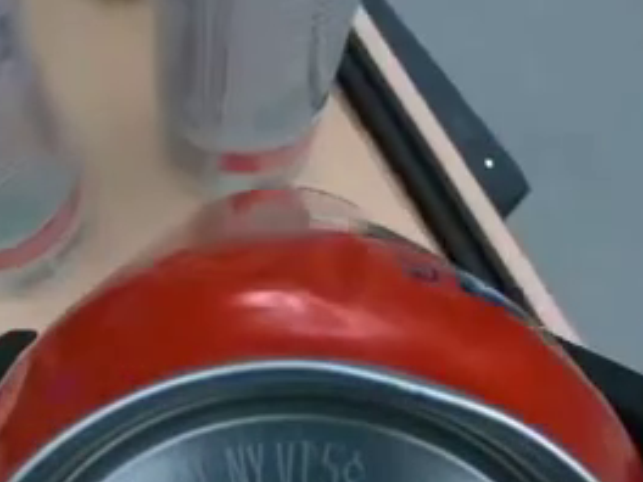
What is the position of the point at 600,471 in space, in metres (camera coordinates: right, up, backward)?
(0.022, -0.019, -0.069)

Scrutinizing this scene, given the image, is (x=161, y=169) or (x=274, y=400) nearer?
(x=274, y=400)

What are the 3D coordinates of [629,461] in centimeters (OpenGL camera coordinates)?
(2.7, -1.9, -7.5)

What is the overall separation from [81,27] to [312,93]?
132 mm

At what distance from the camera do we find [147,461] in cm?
6.0

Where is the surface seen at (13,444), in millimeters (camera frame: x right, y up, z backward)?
(-26, -17, -63)

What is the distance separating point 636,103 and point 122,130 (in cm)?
139.5

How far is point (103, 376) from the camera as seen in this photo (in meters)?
0.06

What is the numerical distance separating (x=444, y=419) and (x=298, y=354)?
12 mm

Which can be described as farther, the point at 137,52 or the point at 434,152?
the point at 434,152

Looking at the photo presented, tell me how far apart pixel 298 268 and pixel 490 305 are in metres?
0.02

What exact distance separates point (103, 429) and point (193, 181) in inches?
8.82

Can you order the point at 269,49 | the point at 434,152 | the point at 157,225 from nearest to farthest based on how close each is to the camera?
the point at 269,49
the point at 157,225
the point at 434,152

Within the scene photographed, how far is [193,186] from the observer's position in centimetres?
28.3

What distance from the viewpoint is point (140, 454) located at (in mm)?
60

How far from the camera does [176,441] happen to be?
0.06m

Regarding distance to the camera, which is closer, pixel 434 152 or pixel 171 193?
pixel 171 193

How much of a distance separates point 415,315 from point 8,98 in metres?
0.13

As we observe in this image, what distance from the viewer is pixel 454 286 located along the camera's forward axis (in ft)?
0.25

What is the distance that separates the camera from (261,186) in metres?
0.27

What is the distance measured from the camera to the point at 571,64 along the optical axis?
1530 millimetres

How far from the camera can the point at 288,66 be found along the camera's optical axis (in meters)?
0.20

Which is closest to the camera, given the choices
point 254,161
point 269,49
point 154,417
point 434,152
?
point 154,417
